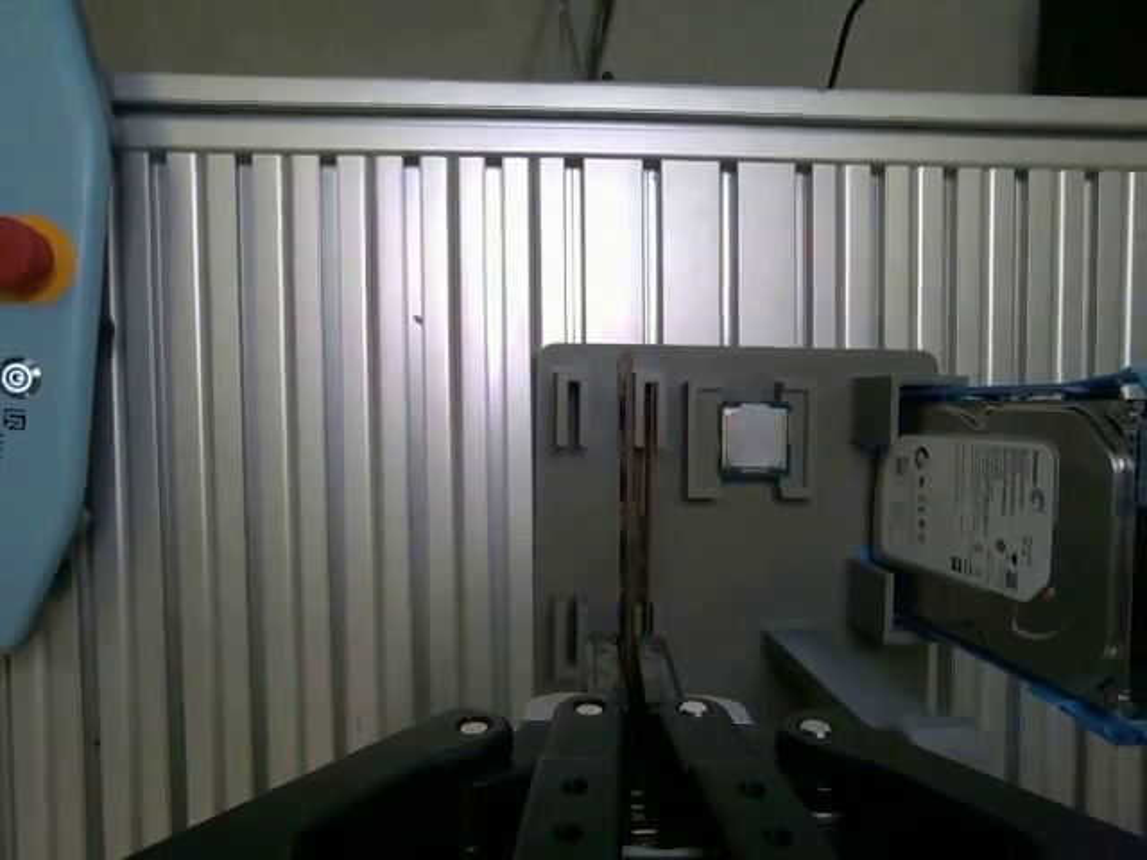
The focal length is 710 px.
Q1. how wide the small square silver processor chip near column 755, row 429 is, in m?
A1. I'd estimate 0.033 meters.

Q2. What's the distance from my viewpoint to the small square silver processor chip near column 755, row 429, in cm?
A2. 34.2 centimeters from the camera.

